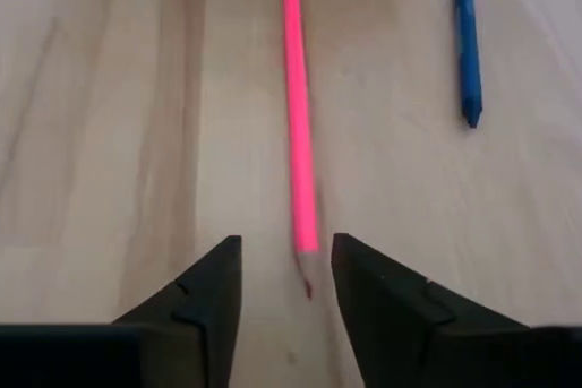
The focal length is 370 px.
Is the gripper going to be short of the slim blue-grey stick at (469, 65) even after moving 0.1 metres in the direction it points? no
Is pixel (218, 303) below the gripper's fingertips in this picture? Yes.
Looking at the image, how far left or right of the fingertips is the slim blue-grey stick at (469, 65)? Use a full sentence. Compared with the fingertips, the slim blue-grey stick at (469, 65) sits off to the side by 3.4 inches to the right.
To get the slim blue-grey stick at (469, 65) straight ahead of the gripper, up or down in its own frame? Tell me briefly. Go up.
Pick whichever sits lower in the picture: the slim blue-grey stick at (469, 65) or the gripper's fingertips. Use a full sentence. In the picture, the gripper's fingertips appear lower than the slim blue-grey stick at (469, 65).
